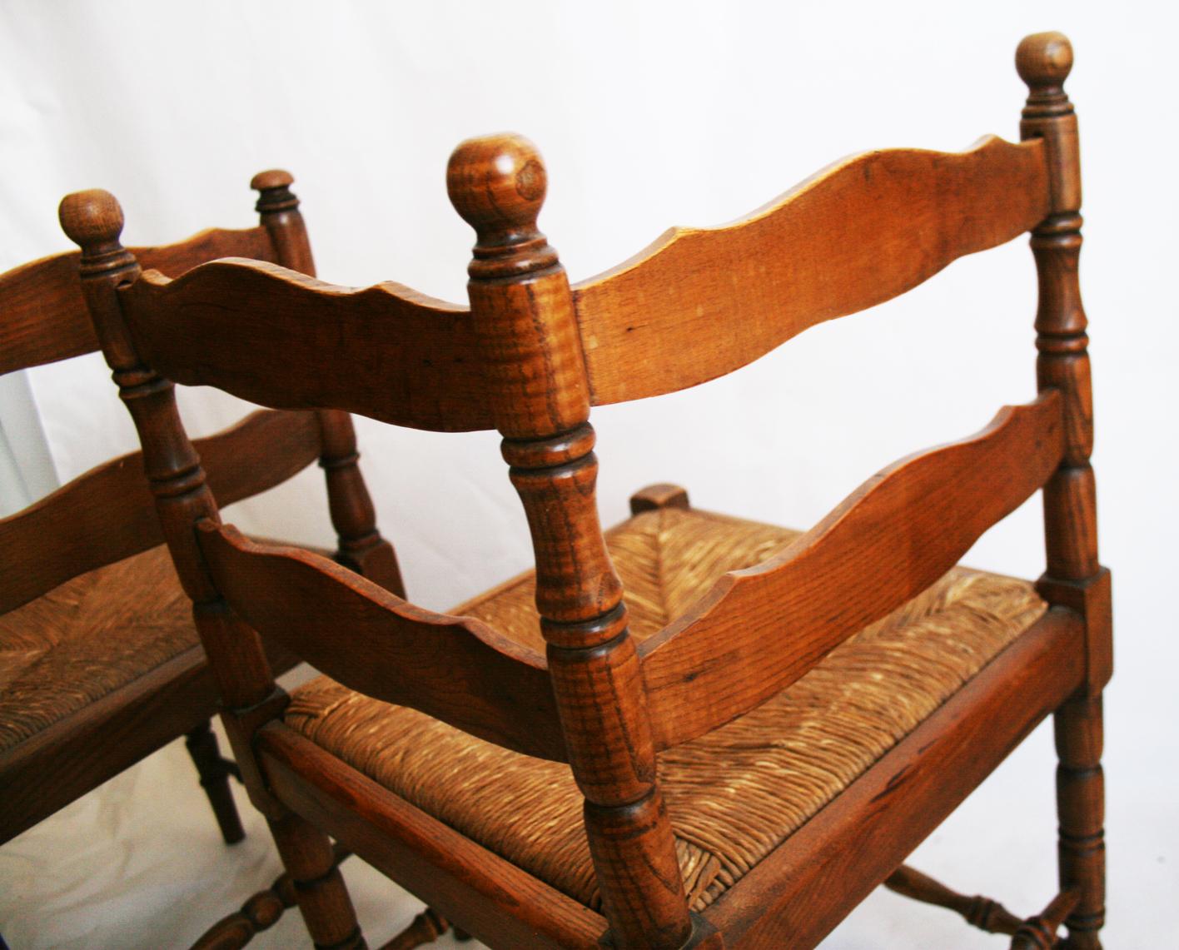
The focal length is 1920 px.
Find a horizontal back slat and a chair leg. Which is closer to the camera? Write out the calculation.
Horizontal back slat: at (799, 264), depth ≈ 103.3 cm
Chair leg: at (216, 779), depth ≈ 187.9 cm
Comparison: 103.3 < 187.9
Closer to the camera: horizontal back slat
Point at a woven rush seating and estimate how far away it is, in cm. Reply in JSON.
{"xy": [710, 768], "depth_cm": 121.9}
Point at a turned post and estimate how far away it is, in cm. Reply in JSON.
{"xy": [331, 423], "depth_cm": 156.8}
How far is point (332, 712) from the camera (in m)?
1.314
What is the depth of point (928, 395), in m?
1.862
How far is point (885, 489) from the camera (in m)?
1.109
